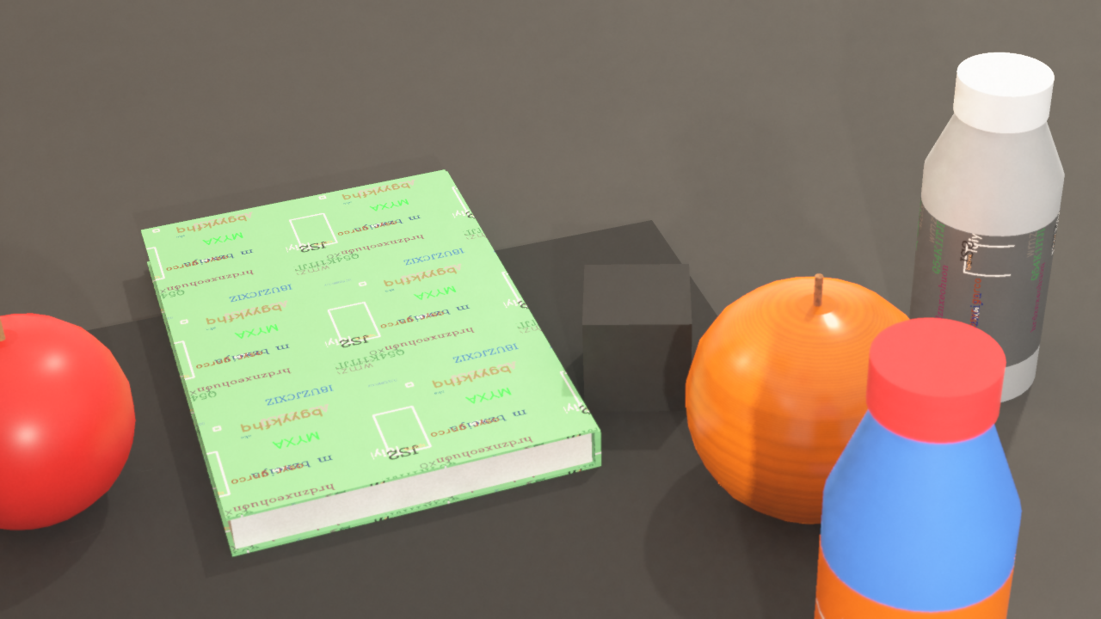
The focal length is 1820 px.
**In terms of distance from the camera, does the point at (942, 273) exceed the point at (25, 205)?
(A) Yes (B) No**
(B)

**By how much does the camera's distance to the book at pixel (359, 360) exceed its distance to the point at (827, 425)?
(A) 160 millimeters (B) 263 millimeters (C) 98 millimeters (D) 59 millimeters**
(C)

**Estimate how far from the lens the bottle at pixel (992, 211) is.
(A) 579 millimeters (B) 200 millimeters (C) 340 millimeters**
(A)

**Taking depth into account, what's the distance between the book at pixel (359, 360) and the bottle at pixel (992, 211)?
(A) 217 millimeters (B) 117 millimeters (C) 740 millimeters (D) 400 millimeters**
(A)

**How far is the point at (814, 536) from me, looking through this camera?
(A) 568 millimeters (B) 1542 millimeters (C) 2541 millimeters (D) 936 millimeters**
(A)

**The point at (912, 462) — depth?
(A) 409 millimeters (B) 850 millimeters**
(A)

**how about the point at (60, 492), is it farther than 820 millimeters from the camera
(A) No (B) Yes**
(A)

